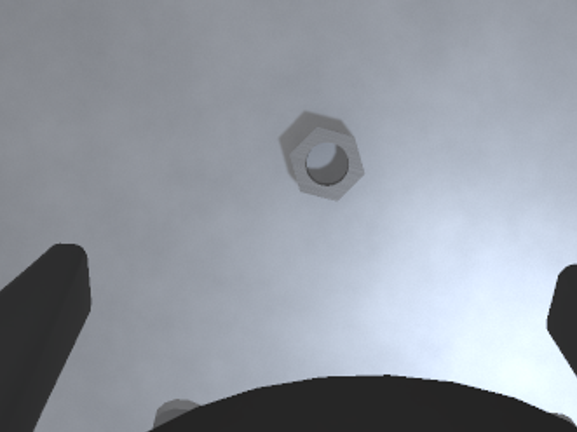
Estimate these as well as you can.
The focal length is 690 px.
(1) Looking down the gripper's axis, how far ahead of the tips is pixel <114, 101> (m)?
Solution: 0.236m
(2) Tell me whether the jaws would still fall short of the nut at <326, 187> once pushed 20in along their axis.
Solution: no
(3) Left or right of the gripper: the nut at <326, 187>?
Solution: right
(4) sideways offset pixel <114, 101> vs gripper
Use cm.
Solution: left by 9.2cm
